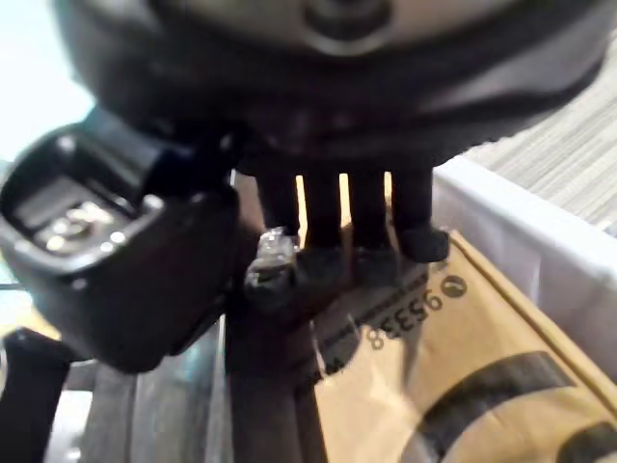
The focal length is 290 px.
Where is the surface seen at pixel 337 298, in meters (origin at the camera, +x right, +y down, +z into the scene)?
(0.009, 0.023, 0.111)

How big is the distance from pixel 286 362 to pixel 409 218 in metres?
0.070

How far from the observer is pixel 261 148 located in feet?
0.226

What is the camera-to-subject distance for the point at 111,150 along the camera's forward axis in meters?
0.053

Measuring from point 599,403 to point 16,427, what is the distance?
149 millimetres

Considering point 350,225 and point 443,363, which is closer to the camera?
point 443,363

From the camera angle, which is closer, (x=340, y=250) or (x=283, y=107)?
(x=283, y=107)

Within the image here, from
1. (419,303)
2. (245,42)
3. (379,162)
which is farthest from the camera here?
(419,303)

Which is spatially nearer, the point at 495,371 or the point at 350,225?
the point at 495,371

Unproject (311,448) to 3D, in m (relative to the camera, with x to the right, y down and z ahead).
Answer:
(-0.001, 0.068, 0.094)

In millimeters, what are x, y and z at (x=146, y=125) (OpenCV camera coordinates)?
(-31, -21, 54)

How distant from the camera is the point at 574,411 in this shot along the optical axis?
74 millimetres

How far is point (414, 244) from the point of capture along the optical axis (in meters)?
0.104

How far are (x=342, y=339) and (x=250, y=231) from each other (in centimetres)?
6.5

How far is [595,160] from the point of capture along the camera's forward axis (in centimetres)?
63.5

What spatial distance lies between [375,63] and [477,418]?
9.2 centimetres

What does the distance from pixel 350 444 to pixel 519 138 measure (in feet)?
3.070

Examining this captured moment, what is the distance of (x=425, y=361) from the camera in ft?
0.301

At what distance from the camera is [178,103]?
5.0 cm

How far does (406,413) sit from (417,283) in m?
0.041

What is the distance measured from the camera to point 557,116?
2.466 feet

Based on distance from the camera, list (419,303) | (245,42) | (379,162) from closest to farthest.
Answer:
(245,42), (379,162), (419,303)

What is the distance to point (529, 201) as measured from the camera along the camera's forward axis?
0.419 feet
